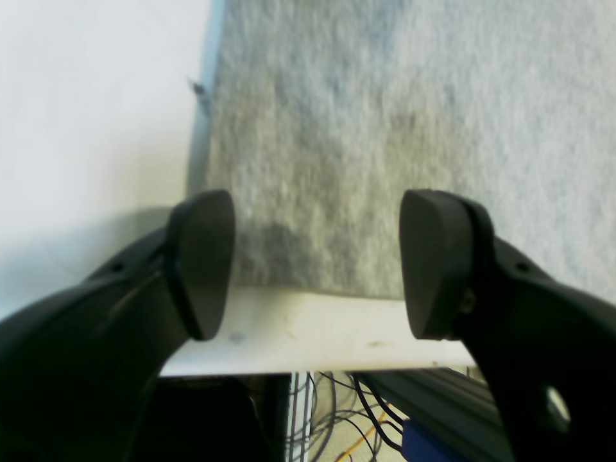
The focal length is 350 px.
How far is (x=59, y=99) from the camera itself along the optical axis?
116 millimetres

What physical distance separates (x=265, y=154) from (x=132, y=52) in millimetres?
56

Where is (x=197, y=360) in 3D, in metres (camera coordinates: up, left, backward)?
(-0.046, 0.038, -0.124)

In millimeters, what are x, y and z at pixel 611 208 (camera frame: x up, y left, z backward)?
(14, -190, -206)

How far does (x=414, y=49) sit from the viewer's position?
0.535ft

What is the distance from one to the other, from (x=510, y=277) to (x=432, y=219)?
0.89 inches

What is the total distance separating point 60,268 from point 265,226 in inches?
2.62

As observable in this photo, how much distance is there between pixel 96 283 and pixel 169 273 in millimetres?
14

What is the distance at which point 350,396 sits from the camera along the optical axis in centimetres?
96.0

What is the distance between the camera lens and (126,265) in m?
0.076

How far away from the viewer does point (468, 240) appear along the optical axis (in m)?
0.079

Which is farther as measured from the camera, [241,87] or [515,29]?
[515,29]

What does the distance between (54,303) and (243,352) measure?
0.249 feet

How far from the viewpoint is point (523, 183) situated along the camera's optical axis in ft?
0.598

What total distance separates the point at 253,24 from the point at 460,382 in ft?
1.351

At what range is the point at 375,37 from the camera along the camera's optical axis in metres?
0.156

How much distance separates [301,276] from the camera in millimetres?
138

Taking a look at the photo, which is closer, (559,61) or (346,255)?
(346,255)

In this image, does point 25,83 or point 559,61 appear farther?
point 559,61

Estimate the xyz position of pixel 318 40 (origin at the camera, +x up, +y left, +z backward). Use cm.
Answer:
(8.0, -0.5, -14.7)

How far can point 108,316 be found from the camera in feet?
0.216
